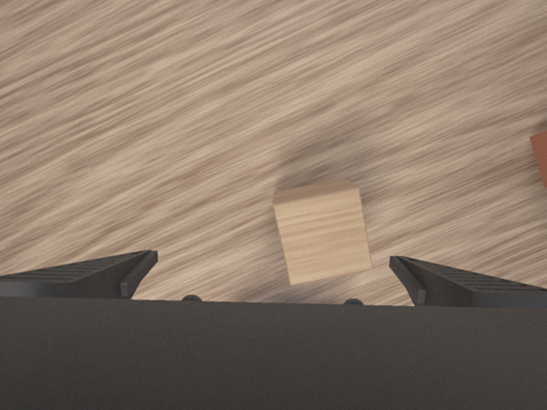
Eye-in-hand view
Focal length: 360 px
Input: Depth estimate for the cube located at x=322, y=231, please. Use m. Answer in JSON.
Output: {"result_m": 0.214}
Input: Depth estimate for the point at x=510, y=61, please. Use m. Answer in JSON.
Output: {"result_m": 0.243}
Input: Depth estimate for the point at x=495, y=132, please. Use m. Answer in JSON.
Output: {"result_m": 0.252}
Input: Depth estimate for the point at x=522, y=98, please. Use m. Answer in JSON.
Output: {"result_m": 0.248}
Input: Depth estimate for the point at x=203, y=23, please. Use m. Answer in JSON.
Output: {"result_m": 0.241}
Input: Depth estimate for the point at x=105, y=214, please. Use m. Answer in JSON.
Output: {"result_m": 0.267}
